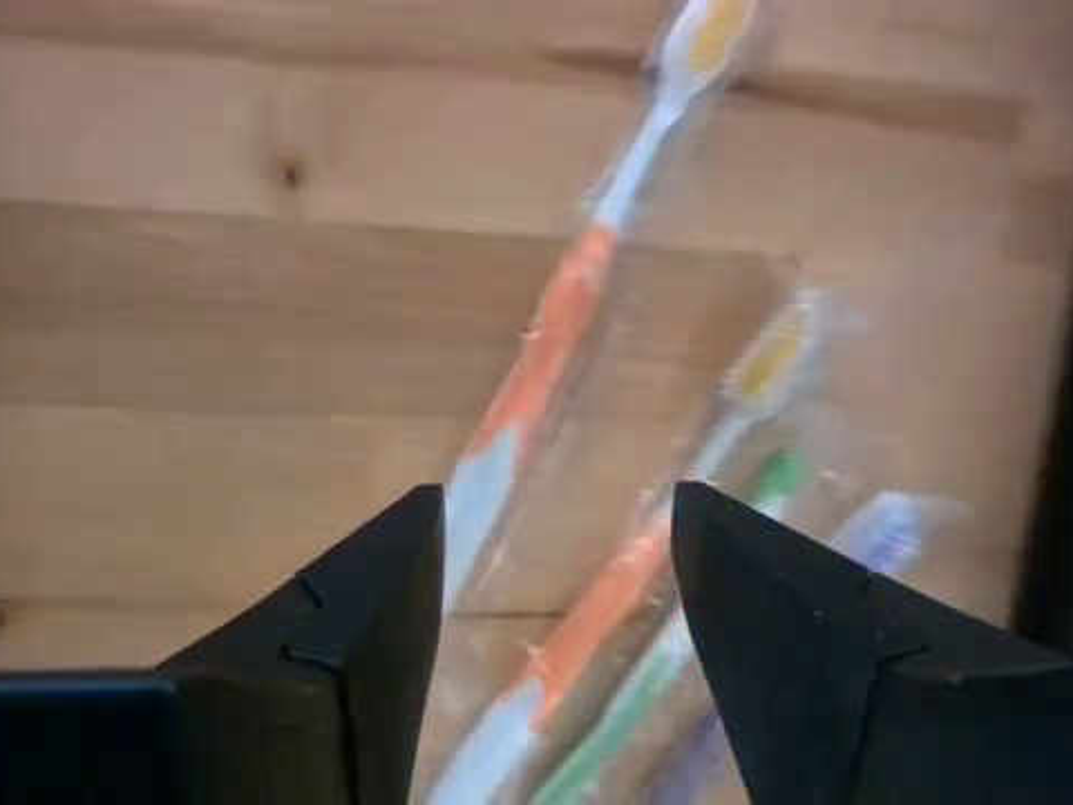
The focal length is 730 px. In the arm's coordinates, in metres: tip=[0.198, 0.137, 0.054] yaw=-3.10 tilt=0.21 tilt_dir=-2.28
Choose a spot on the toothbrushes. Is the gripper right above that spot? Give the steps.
Toothbrushes: at (564, 336)
Where the gripper would land: (506, 417)
Offset right in the image ≈ 0.014 m
Offset up in the image ≈ 0.019 m
Image right, in the arm's axes = (cos(yaw), sin(yaw)) = (cos(-3.10), sin(-3.10)) = (-0.999, -0.042)
Image up, in the arm's axes = (-sin(yaw), cos(yaw)) = (0.042, -0.999)
Move = offset right * image right + offset up * image up = 0.014 * (-0.999, -0.042) + 0.019 * (0.042, -0.999) = (-0.013, -0.020) m
Target = tip + move = (0.198, 0.137) + (-0.013, -0.020) = (0.185, 0.117) m
Length of the move = sqrt((-0.013)^2 + (-0.020)^2) = 0.024 m
Lined up (within 0.02 m)? 0.024 >= 0.02, so no
